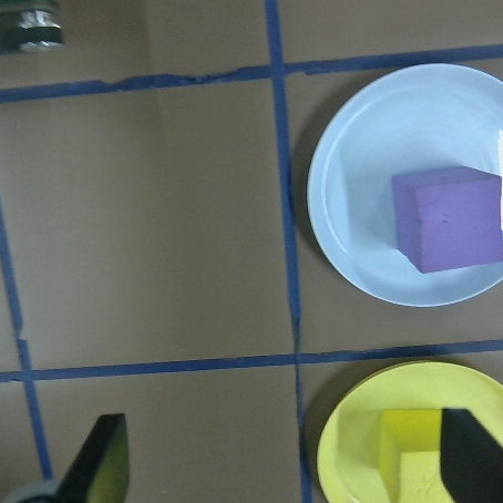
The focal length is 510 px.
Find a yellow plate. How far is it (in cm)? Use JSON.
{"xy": [378, 447], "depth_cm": 46.7}
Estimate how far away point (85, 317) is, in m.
0.454
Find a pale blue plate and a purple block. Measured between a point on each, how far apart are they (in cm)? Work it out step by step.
Pale blue plate: pixel (437, 115), depth ~ 40.2 cm
Purple block: pixel (447, 208), depth ~ 36.6 cm
Difference in the image plane ~ 7.5 cm
Depth difference = 40.2 - 36.6 = 3.6 cm
Straight-line distance = sqrt(difference in the image plane**2 + depth difference**2) = sqrt(7.5**2 + 3.6**2) = 8.3 cm
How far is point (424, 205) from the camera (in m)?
0.367
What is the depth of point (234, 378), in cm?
46.2
